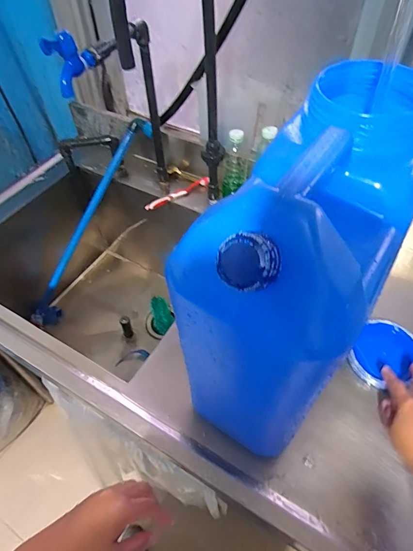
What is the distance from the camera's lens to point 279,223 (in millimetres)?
244

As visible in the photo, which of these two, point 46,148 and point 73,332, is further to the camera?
point 46,148

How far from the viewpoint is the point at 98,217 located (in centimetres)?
116.8

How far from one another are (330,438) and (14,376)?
89.4 cm

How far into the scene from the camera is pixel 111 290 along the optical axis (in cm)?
120.1

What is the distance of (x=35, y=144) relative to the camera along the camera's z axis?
1.164 meters

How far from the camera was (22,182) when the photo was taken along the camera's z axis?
97.3cm

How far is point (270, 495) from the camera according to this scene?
0.503m

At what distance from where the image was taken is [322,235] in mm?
242

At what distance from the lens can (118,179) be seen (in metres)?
1.018

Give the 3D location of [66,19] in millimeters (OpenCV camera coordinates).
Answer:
(-370, -676, 939)

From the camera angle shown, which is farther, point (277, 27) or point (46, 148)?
point (46, 148)

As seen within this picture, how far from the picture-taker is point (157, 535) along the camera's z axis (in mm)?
1254

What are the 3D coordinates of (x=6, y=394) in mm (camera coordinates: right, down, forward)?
(-589, 349, 1043)

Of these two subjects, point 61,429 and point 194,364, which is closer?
point 194,364

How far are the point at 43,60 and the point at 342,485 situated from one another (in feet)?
4.267

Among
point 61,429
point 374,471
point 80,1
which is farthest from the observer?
point 61,429

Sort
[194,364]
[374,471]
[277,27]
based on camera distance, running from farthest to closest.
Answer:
[277,27], [374,471], [194,364]

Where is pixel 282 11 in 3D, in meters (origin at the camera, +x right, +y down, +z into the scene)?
(0.153, -0.529, 0.713)

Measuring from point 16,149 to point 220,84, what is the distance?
682mm

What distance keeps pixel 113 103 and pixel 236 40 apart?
0.505 metres

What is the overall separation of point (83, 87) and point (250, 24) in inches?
21.86
